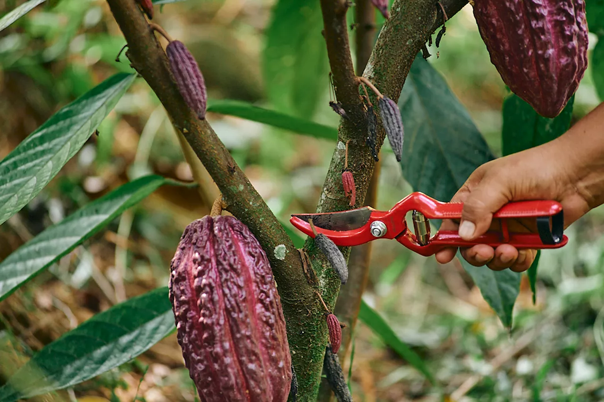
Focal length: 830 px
To fit around the cutting blade edge at (x=339, y=219), the fingers should spread 1.4 cm.
The width across the large green leaf at (x=448, y=162) works out to 8.1 cm.
The green leaf at (x=530, y=136) and the large green leaf at (x=448, y=162) sit about 8.0 cm from each other.
From the lens, the small cacao pod at (x=188, y=77) is about 52.0 cm away.
The distance between the camera and the green leaf at (x=530, y=136) comes out to 76.6 cm.
distance from the cutting blade edge at (x=339, y=219) to the small cacao pod at (x=188, y=77) is roughly 15.9 cm
